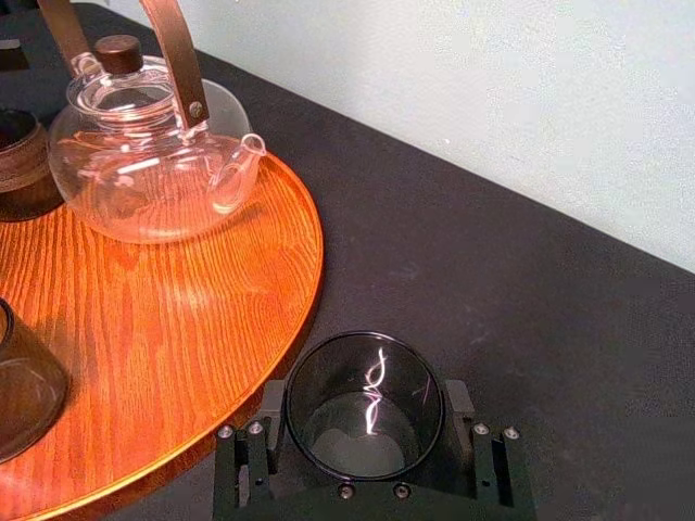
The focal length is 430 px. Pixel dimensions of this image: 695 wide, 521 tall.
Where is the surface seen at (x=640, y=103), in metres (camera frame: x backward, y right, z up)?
(-0.271, 0.186, 0.105)

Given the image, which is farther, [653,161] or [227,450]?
[653,161]

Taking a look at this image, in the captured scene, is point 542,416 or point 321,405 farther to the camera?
point 542,416

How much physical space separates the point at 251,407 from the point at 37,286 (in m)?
0.182

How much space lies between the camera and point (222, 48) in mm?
538

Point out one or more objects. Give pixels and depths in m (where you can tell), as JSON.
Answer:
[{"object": "round orange-brown wooden tray", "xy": [251, 327], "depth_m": 0.265}, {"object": "dark smoked glass", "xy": [364, 407]}]

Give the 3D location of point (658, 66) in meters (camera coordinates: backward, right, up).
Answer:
(-0.254, 0.185, 0.120)

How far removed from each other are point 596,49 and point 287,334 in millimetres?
266

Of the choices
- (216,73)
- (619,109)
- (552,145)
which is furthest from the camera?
(216,73)

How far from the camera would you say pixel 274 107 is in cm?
46.3

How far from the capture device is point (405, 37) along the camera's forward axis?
0.357m

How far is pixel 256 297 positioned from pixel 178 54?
14.9 cm

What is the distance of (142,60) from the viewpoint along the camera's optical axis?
0.272 metres

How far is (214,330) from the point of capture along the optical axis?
263 millimetres

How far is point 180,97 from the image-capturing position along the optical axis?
0.246 metres

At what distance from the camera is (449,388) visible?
6.77 inches

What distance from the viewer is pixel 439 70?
35.3cm

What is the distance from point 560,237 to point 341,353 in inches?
8.59
